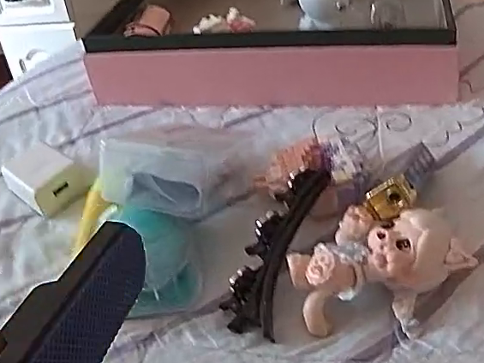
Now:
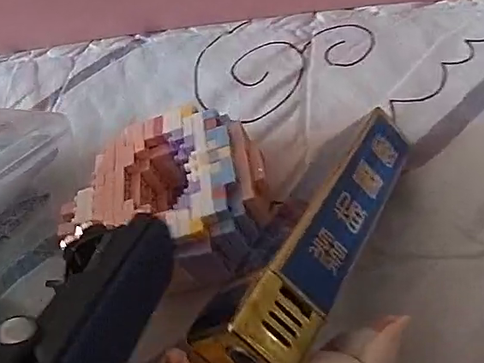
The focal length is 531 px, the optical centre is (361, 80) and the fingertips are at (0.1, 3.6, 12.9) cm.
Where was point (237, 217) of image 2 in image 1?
[363, 176]
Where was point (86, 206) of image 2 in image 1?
[278, 172]
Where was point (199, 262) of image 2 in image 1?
[346, 192]
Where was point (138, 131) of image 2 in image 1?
[303, 142]
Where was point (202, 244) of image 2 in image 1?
[349, 184]
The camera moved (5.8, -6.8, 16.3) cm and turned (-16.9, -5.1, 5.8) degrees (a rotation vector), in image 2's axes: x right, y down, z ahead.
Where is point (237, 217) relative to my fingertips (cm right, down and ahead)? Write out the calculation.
Same point in image 1: (363, 176)
Lens distortion: small
Corrected for the turn = (363, 176) rotated by (16.9, 5.1, -5.8) degrees = (412, 15)
Parallax in y = 15 − 217 = -202 px
Pixels from centre = 15 − 80 = -65 px
Depth = (focal length × move down − pixels from centre × move ahead) / parallax = (531 × (-6.8) − (-65) × 16.3) / (-202) = (-3610.8 − (-1059.5)) / (-202) = -2551.3 / (-202) = 12.6 cm
Right of the camera ≈ -3.1 cm
Down from the camera ≈ 3.4 cm
From the fingertips = (right, down, depth) − fingertips = (-3.1, 3.4, 12.6) − (0.1, 3.6, 12.9) = (-3.2, -0.2, -0.3) cm
Is that point where the fingertips would close? maybe
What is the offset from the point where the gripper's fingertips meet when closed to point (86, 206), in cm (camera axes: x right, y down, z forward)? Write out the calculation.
Same point in image 1: (278, 172)
Lens distortion: too large to triangulate
Depth by eye ≈ 13.2 cm
Right of the camera ≈ -7.7 cm
Down from the camera ≈ 3.6 cm
From the fingertips = (right, down, depth) − fingertips = (-7.7, 3.6, 13.2) − (0.1, 3.6, 12.9) = (-7.8, 0.0, 0.3) cm
Is that point where the fingertips would close? no
